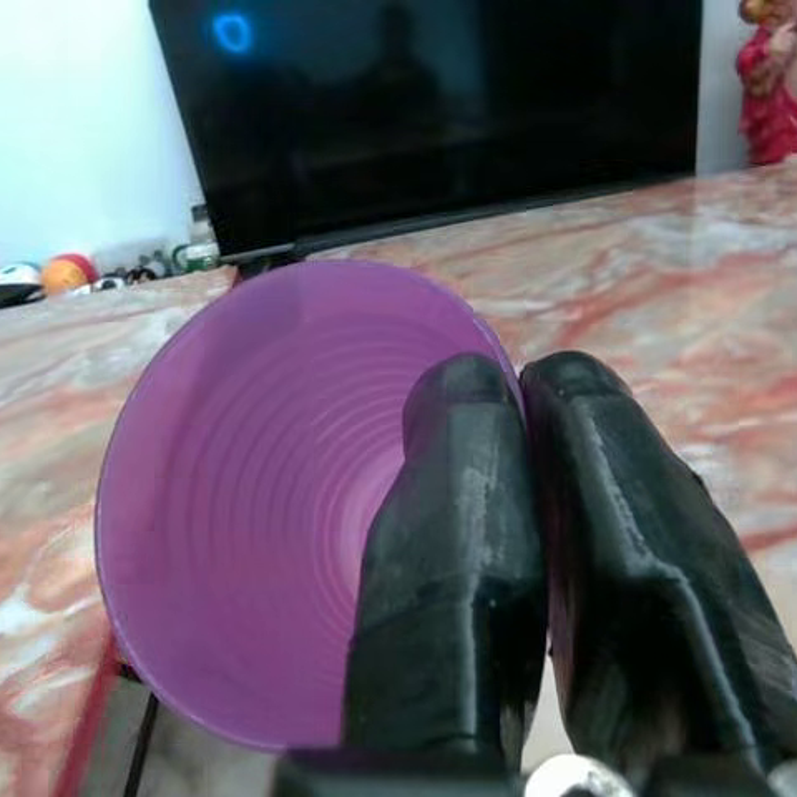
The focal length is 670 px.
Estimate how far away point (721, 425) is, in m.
0.397
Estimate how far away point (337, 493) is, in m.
0.146
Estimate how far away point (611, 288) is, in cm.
63.2
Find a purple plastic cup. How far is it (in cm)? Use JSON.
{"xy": [251, 465], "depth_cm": 13.5}
